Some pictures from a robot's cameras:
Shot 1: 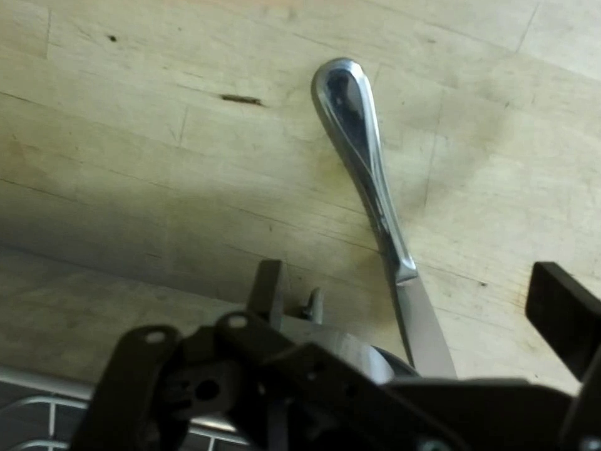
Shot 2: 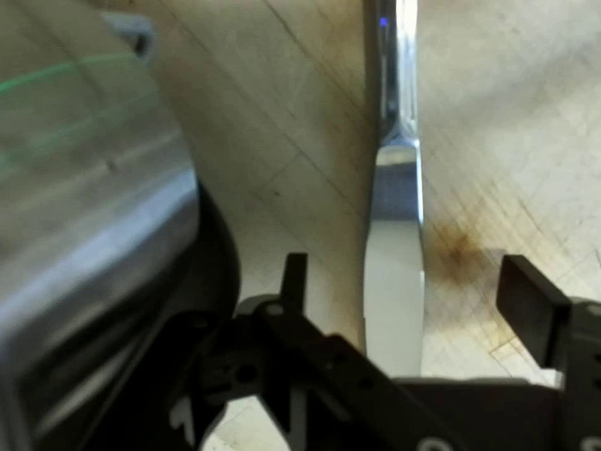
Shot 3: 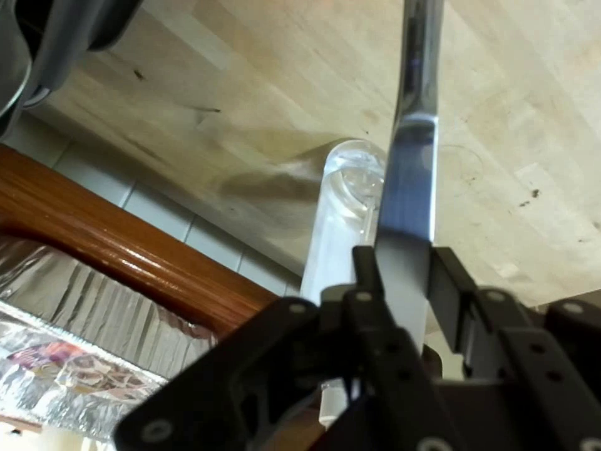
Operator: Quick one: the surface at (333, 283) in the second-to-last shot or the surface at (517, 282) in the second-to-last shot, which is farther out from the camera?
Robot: surface at (333, 283) in the second-to-last shot
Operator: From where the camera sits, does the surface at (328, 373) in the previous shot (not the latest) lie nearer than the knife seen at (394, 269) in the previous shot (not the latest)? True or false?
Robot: True.
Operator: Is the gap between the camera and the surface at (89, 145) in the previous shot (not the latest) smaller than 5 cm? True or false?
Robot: False.
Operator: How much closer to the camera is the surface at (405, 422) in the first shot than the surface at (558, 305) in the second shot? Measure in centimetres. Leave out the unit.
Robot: 5.1
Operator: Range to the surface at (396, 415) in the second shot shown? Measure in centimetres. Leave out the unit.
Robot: 7.5
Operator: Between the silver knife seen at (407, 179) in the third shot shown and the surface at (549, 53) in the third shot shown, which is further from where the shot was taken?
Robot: surface at (549, 53) in the third shot shown
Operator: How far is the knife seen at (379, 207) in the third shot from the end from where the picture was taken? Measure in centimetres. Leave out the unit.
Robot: 23.9
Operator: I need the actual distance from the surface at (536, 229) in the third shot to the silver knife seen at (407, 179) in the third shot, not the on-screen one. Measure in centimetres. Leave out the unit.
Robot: 35.7
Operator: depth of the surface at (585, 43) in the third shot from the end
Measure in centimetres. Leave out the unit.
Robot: 20.9
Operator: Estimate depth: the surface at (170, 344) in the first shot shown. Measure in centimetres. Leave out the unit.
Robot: 10.6
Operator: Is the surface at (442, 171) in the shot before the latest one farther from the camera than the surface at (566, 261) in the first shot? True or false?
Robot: False.
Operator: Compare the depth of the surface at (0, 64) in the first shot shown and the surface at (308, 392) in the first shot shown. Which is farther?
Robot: surface at (0, 64) in the first shot shown
